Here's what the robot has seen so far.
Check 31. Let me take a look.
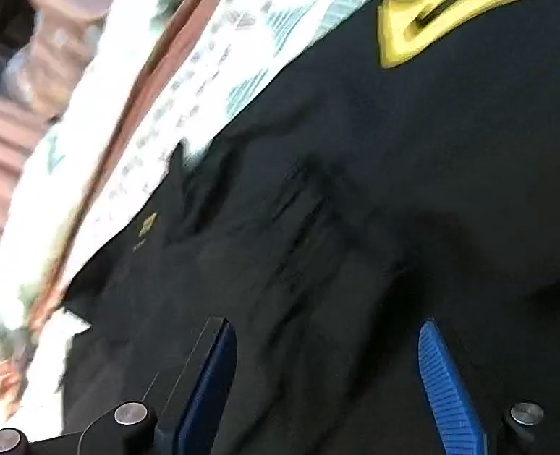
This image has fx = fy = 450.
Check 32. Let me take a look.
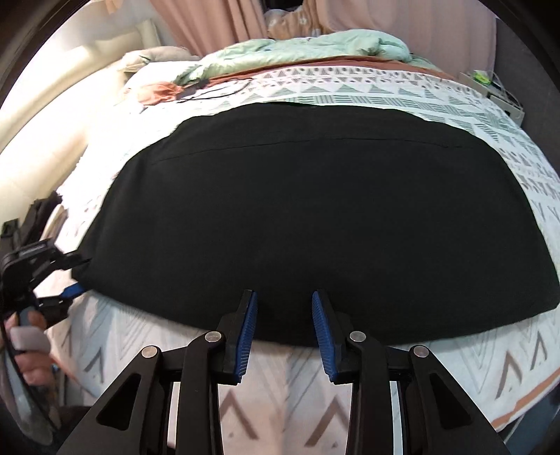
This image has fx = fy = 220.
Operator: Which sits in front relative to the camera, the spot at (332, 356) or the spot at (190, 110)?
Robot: the spot at (332, 356)
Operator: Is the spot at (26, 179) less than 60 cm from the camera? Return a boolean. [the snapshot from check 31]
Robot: false
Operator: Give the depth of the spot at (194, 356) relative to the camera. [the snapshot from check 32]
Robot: roughly 6.5 cm
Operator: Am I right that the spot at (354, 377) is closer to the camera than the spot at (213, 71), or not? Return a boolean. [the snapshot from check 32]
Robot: true
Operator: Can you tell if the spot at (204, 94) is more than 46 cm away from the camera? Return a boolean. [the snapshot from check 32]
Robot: true
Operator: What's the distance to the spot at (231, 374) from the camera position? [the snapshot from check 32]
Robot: roughly 6.3 cm
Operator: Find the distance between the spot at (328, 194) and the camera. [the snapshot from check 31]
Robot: roughly 24.4 cm
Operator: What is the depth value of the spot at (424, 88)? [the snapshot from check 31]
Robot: roughly 21.6 cm
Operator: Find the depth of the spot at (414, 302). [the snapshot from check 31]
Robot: roughly 17.6 cm
